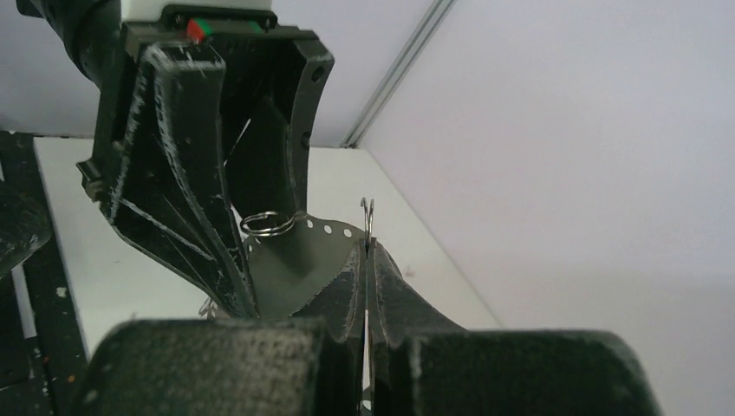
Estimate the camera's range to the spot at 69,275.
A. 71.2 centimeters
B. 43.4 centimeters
B
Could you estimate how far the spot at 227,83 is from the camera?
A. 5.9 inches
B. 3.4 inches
A
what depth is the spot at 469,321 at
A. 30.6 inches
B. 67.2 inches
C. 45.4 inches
A
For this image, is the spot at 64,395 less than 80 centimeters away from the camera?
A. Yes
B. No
A
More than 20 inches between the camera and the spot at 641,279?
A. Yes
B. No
A
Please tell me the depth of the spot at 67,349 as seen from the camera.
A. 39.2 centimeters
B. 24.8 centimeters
A
